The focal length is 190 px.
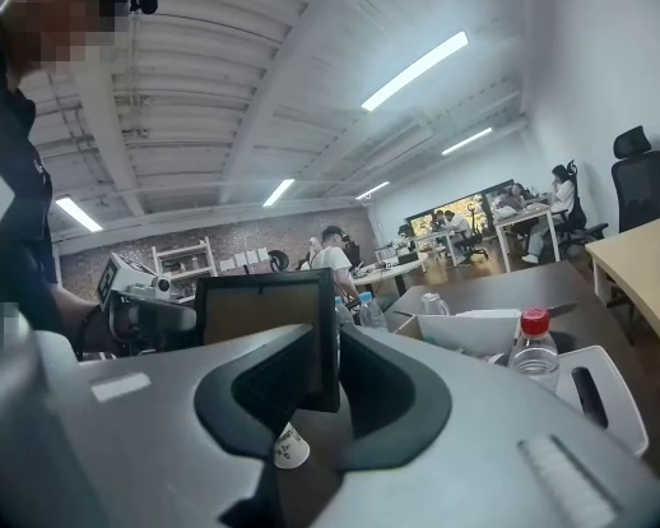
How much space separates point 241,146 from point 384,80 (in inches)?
79.93

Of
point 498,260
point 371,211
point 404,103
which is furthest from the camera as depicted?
point 371,211

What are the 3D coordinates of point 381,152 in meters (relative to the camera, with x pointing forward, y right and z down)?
(3.375, 1.055, -2.225)

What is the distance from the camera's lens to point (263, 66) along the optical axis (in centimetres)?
120.4

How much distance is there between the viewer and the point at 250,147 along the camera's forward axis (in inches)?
81.10

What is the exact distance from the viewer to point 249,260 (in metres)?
4.20

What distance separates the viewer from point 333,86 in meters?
1.68

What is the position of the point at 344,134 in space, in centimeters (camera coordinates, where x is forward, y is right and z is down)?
(275.9, 24.9, -215.9)

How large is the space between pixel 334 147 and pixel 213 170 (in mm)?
2172

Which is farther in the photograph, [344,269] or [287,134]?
[287,134]

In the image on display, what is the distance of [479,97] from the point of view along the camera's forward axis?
6.897ft

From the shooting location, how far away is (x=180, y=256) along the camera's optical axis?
3078 millimetres

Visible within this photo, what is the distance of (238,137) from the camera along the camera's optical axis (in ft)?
6.54

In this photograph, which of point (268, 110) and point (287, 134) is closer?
point (268, 110)

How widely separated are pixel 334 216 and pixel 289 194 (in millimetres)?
1546

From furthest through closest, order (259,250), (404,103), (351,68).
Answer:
(259,250) → (404,103) → (351,68)

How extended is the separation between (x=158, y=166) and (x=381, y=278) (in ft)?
10.92

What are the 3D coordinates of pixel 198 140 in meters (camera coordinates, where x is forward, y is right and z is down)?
(1.904, -1.766, -1.562)

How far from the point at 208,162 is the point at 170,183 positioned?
2.440ft

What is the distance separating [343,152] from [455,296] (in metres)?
3.03

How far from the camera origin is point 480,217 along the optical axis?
391.2cm

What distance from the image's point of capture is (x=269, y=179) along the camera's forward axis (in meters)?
3.53

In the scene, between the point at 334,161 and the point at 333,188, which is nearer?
the point at 334,161
